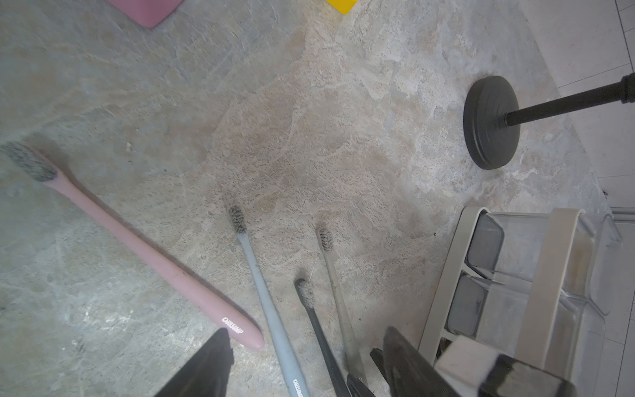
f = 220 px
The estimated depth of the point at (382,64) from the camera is 8.6 inches.
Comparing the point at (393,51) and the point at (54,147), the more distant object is the point at (393,51).
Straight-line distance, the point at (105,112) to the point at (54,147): 1.2 inches.
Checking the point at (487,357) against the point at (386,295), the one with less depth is the point at (487,357).
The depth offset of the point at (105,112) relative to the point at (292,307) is -2.2 inches.
